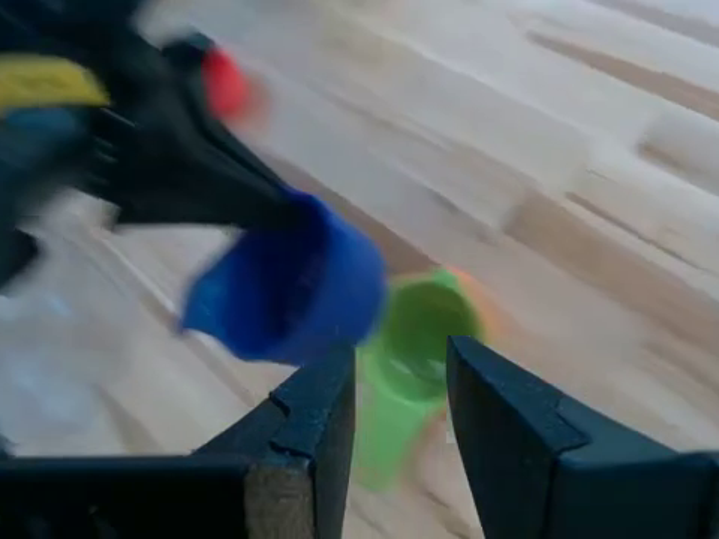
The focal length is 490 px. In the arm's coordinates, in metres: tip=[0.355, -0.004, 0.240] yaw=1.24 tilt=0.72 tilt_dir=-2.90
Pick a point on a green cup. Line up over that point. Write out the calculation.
Green cup: pixel (432, 312)
Going straight down, the gripper lands at: (532, 376)
Gap right in the picture ≈ -0.055 m
Gap up in the picture ≈ 0.041 m
Picture right, in the arm's axes = (cos(yaw), sin(yaw)) = (cos(1.24), sin(1.24)) = (0.325, 0.946)
Picture up, in the arm's axes = (-sin(yaw), cos(yaw)) = (-0.946, 0.325)
Move = gap right * picture right + gap up * picture up = -0.055 * (0.325, 0.946) + 0.041 * (-0.946, 0.325) = (-0.057, -0.039) m
Target = tip + move = (0.355, -0.004) + (-0.057, -0.039) = (0.298, -0.043) m
Distance to move = sqrt((-0.057)^2 + (-0.039)^2) = 0.069 m
Lined up to begin with (within 0.02 m)? 0.069 >= 0.02, so no
